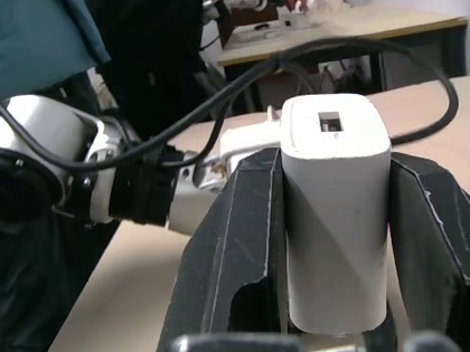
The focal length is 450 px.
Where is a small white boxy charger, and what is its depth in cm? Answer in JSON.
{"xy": [334, 209], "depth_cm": 8.9}
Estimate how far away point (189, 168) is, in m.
0.30
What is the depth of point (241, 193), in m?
0.08
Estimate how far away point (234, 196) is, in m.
0.07
